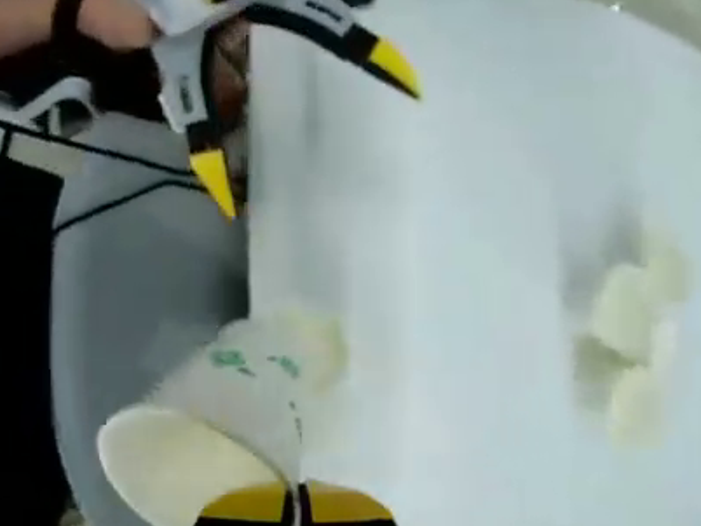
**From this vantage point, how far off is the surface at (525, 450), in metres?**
It's about 0.313 m away.

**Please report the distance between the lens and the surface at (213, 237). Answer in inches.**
13.6 in or so.

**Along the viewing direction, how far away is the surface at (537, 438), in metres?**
Its depth is about 0.314 m.

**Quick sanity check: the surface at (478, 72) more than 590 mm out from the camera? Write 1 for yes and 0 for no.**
0

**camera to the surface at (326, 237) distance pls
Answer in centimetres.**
35.3 cm from the camera.

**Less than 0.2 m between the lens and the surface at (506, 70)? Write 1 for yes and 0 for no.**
0

